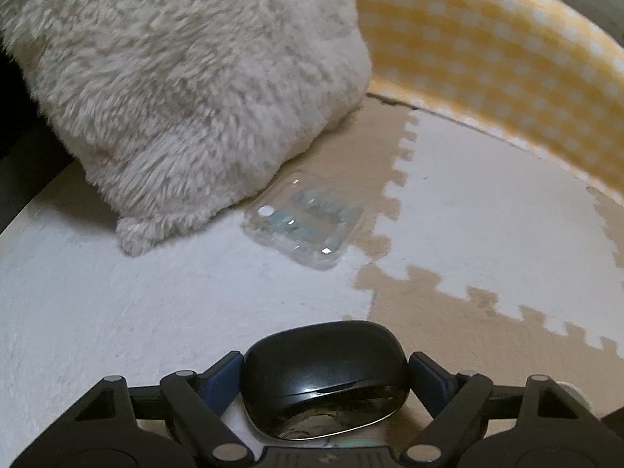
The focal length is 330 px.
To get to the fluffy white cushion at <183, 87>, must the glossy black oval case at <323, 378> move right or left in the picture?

Left

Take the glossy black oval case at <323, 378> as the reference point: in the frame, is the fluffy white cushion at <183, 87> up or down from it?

Up

